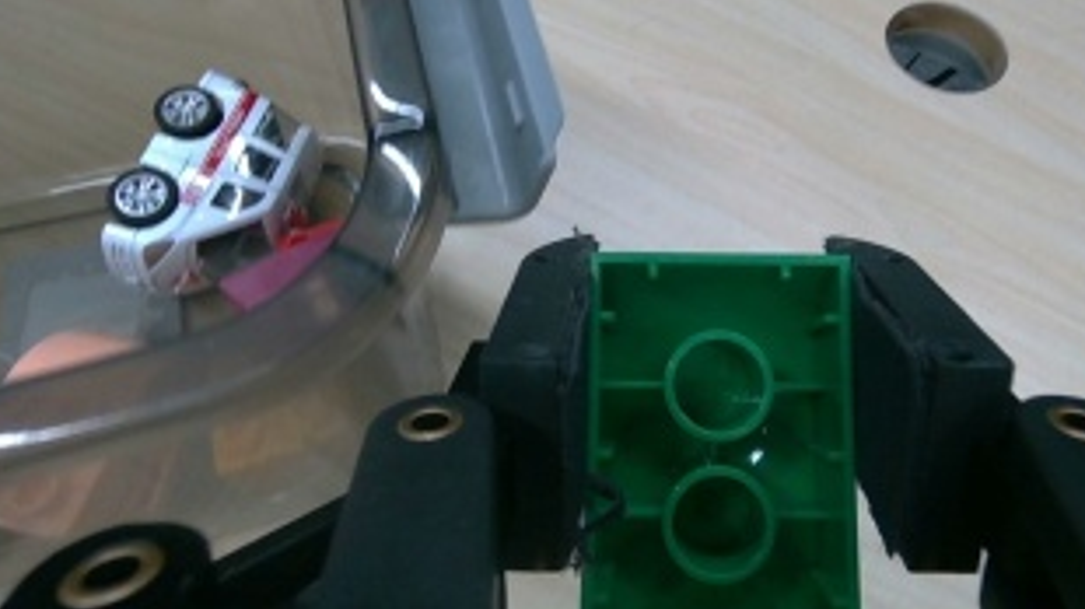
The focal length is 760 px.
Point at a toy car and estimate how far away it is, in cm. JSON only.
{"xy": [211, 194], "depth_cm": 20.6}
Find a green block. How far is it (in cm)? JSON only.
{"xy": [722, 568], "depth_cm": 7.7}
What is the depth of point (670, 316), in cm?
8.9
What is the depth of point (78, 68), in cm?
27.7
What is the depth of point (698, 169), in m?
0.27
